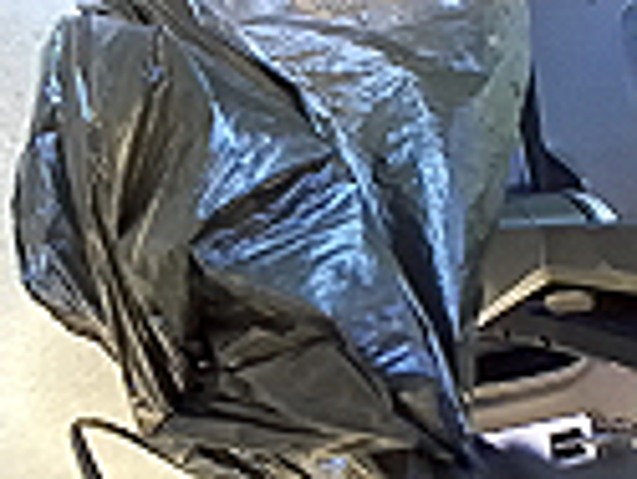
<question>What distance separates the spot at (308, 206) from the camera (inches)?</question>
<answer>5</answer>
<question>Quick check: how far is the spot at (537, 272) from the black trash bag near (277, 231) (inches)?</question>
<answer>7</answer>
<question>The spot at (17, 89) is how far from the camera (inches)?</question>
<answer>26</answer>
